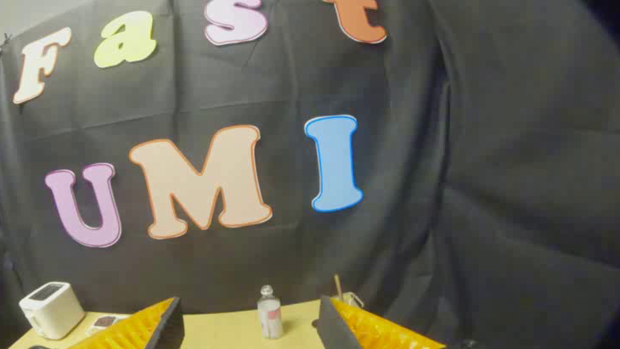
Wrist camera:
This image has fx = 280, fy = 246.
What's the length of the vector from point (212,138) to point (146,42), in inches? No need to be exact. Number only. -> 17
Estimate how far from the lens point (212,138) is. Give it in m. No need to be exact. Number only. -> 0.72
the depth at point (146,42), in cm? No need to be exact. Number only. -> 63
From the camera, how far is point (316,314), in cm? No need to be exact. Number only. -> 75
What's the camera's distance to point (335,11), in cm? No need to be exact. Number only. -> 80
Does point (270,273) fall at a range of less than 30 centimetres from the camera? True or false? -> False.
